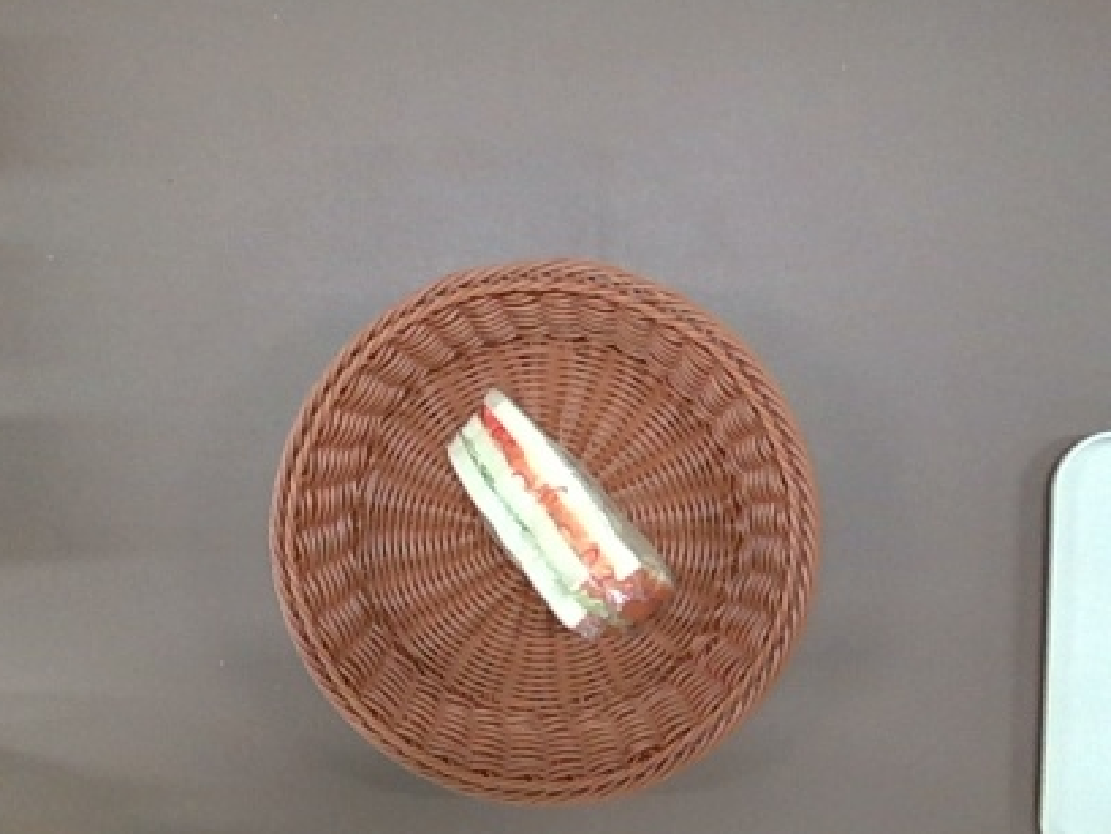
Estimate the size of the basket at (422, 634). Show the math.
True size ≈ 29.2 cm
Opposite edges: (353, 725), (737, 341)
Size in pixels = √((737 − 353)² + (725 − 341)²) = 543 px
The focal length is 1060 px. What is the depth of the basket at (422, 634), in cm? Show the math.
Depth = focal length × true size / size in pixels = 1060 × 29.2 / 543 = 57.0 cm
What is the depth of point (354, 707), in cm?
57.8
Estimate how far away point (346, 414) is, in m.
0.57
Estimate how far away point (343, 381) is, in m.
0.56
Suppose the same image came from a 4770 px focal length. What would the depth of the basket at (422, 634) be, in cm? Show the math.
Depth = focal length × true size / size in pixels = 4770 × 29.2 / 543 = 256.5 cm
